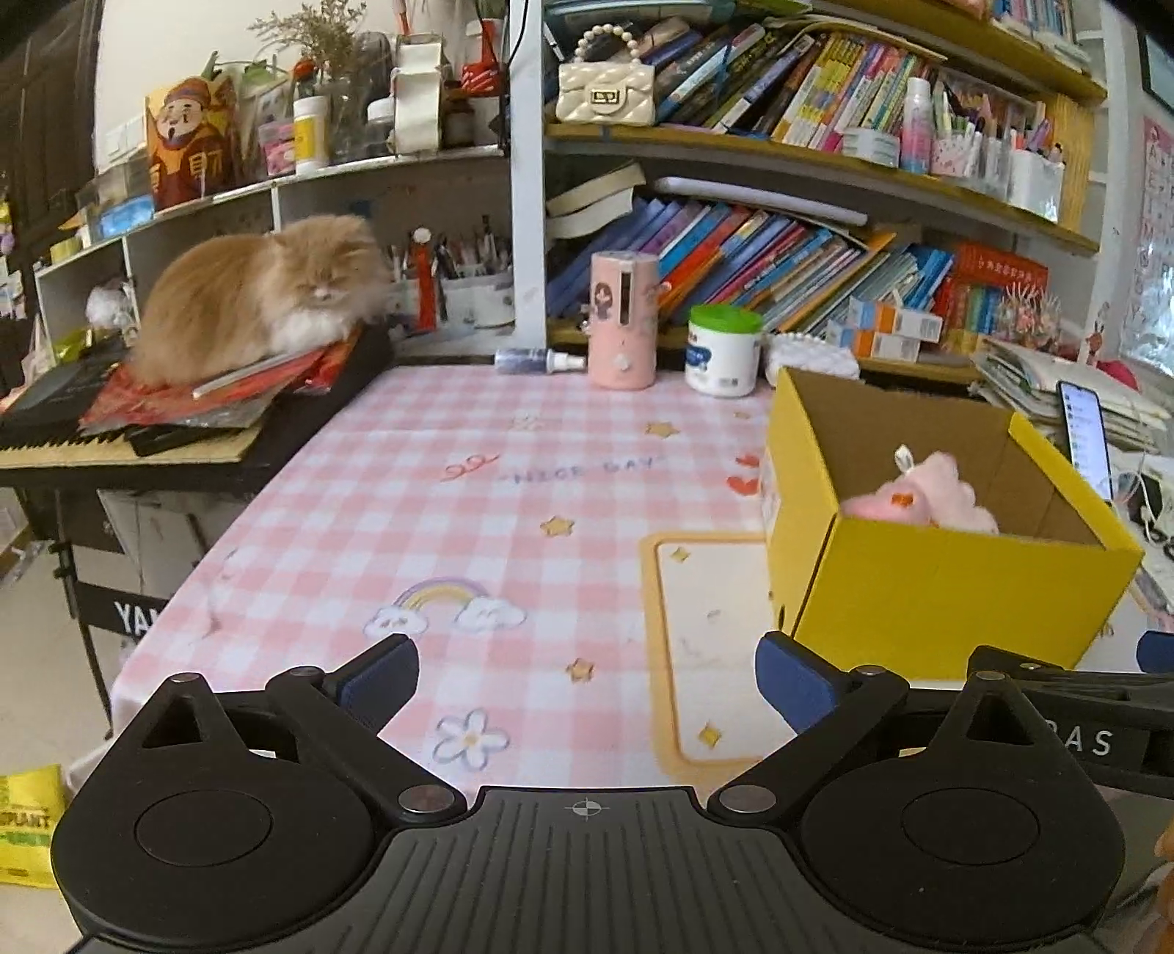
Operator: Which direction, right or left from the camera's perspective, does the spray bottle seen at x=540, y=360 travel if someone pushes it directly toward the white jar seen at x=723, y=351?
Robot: Right
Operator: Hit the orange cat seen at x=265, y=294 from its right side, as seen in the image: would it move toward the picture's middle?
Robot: No
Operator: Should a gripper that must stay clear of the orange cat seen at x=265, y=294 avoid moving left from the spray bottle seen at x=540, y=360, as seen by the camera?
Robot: Yes
